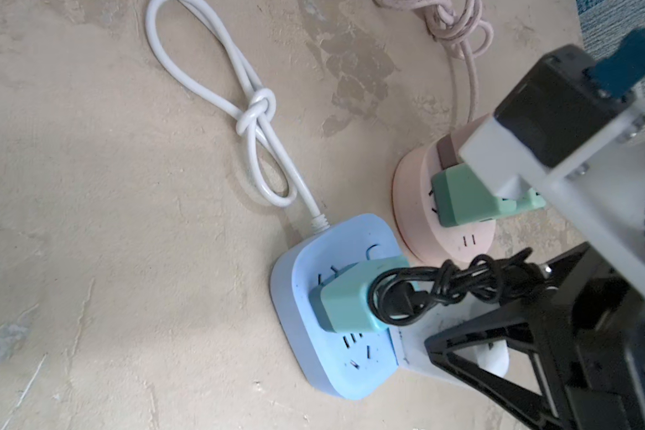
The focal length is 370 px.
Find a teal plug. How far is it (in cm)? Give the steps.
Location: (339, 298)
Edge pixels: (356, 262), (366, 332)
Size in pixels = √((366 - 356)² + (332 - 262)²) = 71 px
Actual size ≈ 3.7 cm
Distance = focal length × actual size / size in pixels = 370 × 3.7 / 71 = 19.3 cm
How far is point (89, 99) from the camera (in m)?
0.20
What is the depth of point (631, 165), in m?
0.13
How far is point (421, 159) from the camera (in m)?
0.30
